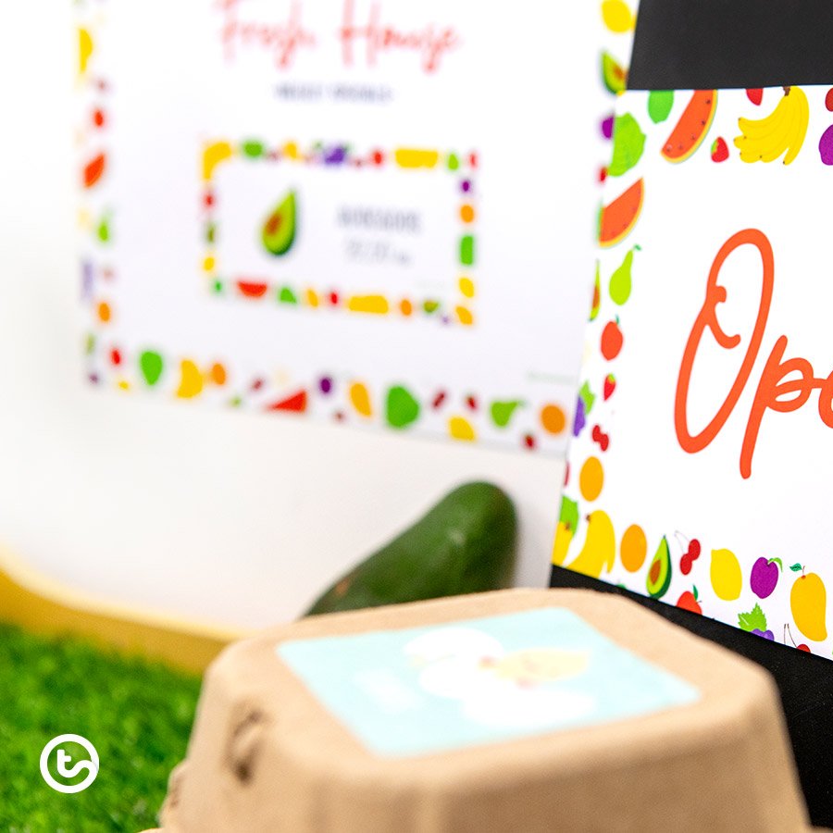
<question>What distance is the green avocado at (437, 554) from the camera at, in metres?</question>
<answer>Somewhere near 0.864 m.</answer>
